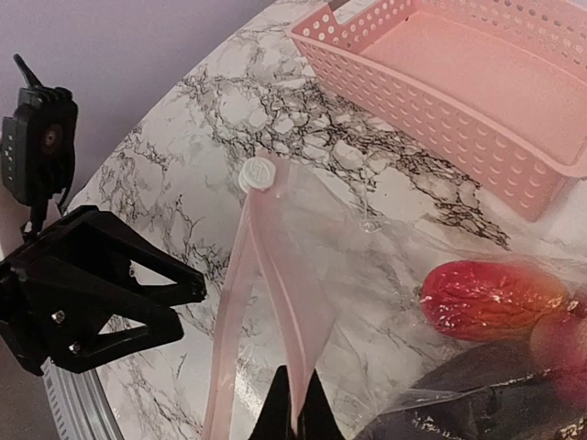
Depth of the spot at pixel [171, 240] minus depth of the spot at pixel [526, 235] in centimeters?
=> 14.7
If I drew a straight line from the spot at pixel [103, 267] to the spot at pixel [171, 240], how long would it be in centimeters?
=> 17.3
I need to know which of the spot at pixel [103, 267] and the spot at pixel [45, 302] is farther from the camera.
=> spot at pixel [103, 267]
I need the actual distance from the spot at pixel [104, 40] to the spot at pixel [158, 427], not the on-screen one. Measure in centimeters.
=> 60.1
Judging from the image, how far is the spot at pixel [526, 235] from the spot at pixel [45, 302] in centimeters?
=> 30.1
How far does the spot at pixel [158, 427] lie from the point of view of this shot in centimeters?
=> 23.9
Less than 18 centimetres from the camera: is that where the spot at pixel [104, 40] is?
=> No.
